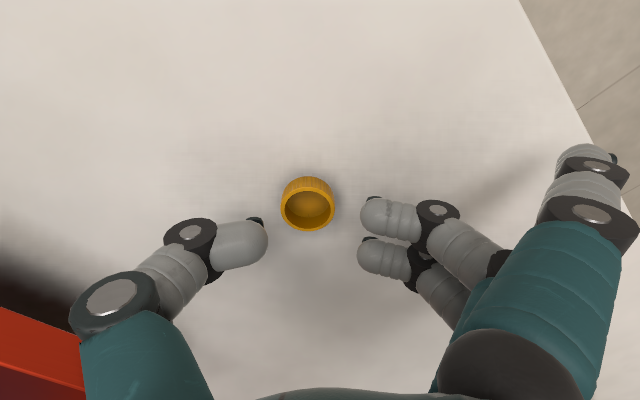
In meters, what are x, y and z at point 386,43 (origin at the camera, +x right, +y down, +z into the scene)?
(0.027, -0.063, 0.117)

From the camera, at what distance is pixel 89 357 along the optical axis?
0.248ft

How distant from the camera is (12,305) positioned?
0.664ft

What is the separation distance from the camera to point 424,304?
209mm

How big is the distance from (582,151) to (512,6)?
0.199 ft

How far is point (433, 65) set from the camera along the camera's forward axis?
122 millimetres

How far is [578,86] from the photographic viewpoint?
95.8 centimetres

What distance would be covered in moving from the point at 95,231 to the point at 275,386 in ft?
0.682

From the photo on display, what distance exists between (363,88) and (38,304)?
0.848 ft

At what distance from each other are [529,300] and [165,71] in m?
0.143

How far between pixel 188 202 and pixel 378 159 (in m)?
0.104

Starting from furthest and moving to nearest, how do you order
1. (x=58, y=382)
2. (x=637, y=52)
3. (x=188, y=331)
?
(x=637, y=52)
(x=188, y=331)
(x=58, y=382)

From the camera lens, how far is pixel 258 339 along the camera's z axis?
0.230 metres

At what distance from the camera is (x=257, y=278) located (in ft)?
0.628

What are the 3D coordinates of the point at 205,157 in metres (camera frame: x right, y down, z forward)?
(-0.057, -0.021, 0.144)

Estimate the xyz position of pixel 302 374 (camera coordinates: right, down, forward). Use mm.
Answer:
(-16, 157, 261)

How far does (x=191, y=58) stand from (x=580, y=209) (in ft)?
0.457

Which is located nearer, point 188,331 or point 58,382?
point 58,382

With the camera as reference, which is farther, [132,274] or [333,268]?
[333,268]

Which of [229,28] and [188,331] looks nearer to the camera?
[229,28]

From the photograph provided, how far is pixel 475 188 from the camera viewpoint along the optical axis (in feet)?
0.512

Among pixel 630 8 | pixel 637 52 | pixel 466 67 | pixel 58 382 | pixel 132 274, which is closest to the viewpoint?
pixel 132 274

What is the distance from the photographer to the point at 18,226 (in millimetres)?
165
